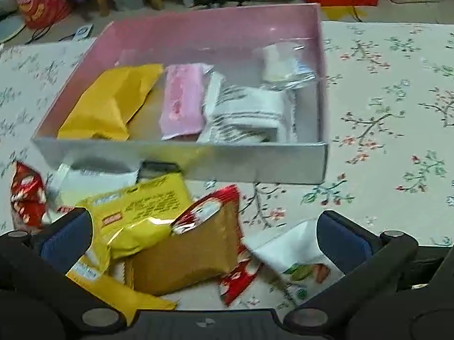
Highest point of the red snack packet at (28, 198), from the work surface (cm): 4.9
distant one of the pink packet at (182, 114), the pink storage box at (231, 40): pink storage box
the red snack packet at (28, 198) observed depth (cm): 25.7
